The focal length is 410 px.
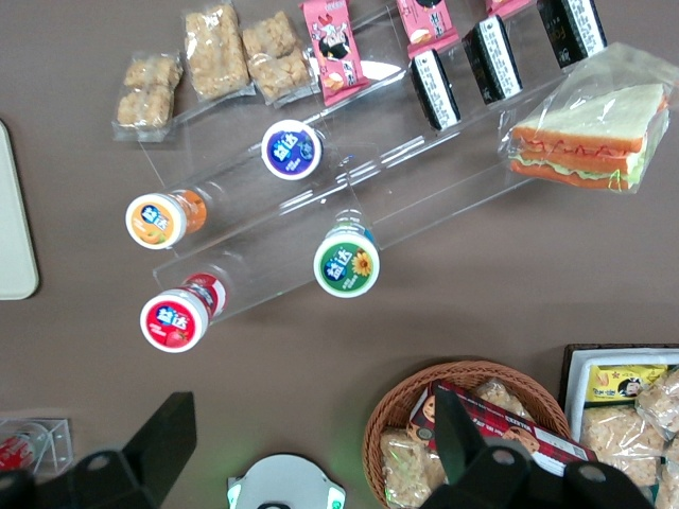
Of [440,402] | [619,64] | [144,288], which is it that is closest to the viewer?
[440,402]

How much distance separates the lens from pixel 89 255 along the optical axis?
58.8 cm

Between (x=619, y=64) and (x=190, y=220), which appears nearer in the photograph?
(x=619, y=64)

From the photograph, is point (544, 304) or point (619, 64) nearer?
point (619, 64)

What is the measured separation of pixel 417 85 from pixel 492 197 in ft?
0.713

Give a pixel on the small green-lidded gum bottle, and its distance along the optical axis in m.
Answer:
(348,264), 0.339 m

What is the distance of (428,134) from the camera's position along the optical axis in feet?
1.745

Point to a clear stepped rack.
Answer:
[445,158]

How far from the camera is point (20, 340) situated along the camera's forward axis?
0.623 m

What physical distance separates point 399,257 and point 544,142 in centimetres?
26.3

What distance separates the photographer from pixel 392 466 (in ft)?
1.910

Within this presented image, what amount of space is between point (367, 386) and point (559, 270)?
0.323 metres

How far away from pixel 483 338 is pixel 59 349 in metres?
0.642

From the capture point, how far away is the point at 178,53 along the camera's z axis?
0.519 metres

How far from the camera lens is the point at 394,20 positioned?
1.647ft

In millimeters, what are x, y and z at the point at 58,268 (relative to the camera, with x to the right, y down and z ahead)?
(-419, 20, 595)

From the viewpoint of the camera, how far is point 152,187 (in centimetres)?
56.3

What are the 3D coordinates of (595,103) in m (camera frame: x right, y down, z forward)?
(0.201, -0.121, 0.323)

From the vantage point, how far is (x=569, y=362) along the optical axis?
22.93 inches
